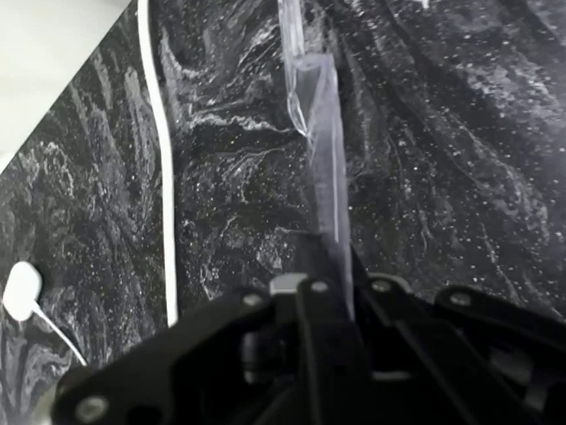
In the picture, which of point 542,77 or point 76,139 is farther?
point 76,139

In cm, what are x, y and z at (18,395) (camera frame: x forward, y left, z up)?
(54.2, 31.4, -21.8)

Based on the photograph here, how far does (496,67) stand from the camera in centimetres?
29.1

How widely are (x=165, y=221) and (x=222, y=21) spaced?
0.580ft

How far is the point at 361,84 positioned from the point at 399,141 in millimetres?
50

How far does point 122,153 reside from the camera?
46.5 cm

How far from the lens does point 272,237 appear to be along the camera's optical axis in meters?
0.36

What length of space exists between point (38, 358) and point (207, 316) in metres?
0.51

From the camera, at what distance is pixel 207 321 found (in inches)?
4.32

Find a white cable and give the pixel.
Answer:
[164, 155]

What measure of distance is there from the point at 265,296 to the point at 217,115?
0.30 meters

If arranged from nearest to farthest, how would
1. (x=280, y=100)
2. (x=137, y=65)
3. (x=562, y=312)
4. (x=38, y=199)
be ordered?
1. (x=562, y=312)
2. (x=280, y=100)
3. (x=137, y=65)
4. (x=38, y=199)

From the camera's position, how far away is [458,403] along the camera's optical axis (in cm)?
8.2

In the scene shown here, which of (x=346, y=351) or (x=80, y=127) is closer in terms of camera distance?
(x=346, y=351)

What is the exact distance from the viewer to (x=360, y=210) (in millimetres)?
329

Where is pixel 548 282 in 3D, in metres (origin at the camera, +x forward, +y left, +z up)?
(0.271, -0.140, -0.037)

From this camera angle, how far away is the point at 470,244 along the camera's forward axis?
29.2 centimetres

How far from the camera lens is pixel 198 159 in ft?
1.34
